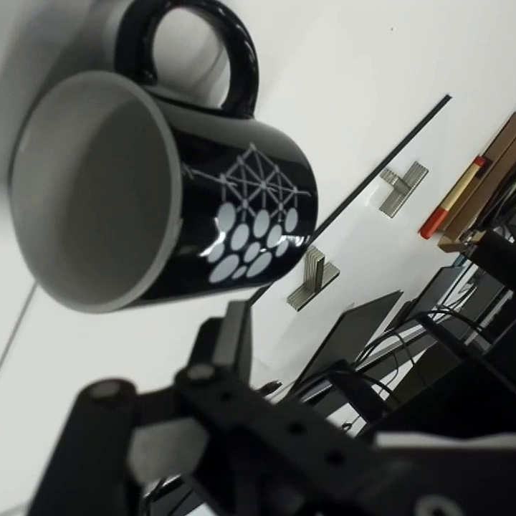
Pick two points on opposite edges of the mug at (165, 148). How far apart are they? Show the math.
Real size ≈ 10.5 cm
Edges: (11, 175), (277, 130)
Size in the image = √((277 - 11)² + (175 - 130)²) = 270 px
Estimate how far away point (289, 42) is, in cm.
27.9
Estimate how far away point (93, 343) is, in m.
0.324
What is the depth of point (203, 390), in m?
0.110
